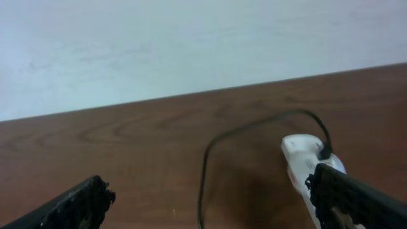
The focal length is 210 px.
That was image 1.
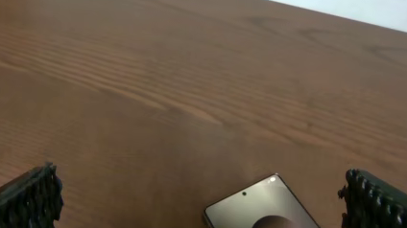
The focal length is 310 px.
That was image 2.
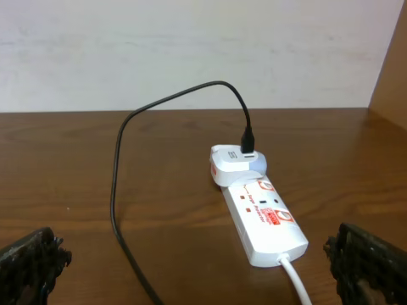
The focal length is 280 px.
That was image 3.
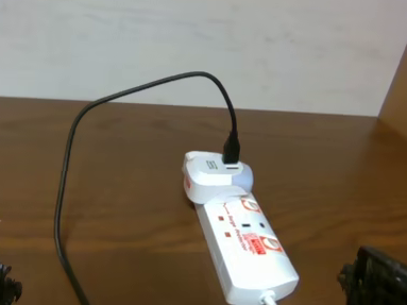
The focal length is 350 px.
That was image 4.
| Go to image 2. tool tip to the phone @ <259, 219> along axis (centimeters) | 9.8 |
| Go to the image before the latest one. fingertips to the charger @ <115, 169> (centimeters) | 33.0 |
